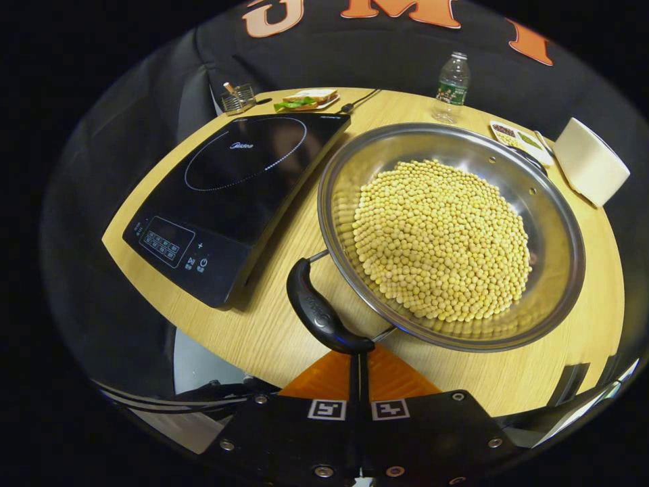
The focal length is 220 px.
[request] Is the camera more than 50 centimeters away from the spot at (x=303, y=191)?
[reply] no
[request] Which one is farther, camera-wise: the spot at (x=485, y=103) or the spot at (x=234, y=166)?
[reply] spot at (x=485, y=103)
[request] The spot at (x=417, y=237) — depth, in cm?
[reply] 19.7
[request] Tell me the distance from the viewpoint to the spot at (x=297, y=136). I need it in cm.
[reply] 26.7
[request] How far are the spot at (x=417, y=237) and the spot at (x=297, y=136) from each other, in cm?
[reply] 21.9
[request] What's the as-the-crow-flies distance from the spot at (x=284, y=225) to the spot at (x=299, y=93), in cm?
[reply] 45.7
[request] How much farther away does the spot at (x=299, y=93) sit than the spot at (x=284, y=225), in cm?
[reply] 18.5
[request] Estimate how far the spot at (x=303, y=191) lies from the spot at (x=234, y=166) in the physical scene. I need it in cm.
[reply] 10.3
